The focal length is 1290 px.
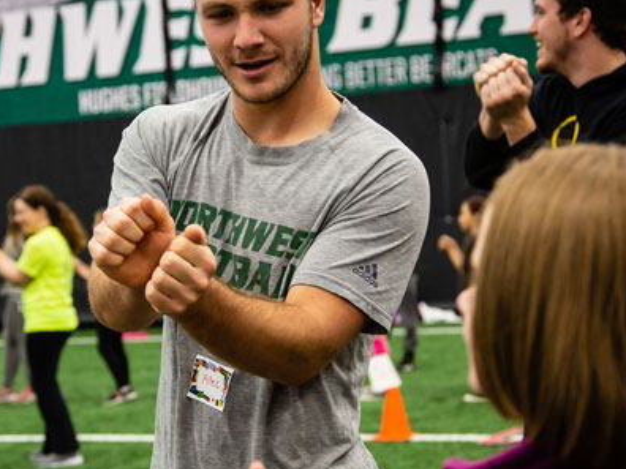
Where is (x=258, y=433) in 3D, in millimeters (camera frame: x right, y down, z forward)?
(-108, 394, 2544)

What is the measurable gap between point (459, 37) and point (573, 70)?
15499 mm

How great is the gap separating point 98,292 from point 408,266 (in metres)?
0.65

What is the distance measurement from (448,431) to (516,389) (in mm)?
8839

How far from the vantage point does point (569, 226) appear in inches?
59.2

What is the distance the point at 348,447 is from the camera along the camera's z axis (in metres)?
2.60

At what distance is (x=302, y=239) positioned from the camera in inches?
103

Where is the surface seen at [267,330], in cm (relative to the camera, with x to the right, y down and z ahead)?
(-8, 17, 231)

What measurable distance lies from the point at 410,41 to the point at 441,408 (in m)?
9.70

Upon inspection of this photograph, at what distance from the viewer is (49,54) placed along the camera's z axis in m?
21.6

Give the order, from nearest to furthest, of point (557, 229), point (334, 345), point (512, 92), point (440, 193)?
point (557, 229) < point (334, 345) < point (512, 92) < point (440, 193)

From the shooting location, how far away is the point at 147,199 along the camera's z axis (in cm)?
213

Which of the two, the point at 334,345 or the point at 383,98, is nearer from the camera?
the point at 334,345

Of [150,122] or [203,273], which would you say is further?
[150,122]

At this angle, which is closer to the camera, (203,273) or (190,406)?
(203,273)

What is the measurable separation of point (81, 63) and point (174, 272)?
1998 centimetres

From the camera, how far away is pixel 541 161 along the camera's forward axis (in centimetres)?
160

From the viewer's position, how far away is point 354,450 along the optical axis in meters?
2.63

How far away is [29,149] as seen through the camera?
858 inches

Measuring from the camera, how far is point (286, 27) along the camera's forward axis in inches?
103

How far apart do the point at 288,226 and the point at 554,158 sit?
108cm

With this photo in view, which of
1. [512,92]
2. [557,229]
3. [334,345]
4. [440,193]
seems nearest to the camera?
[557,229]

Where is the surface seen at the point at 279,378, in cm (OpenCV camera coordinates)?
(-6, 27, 241)
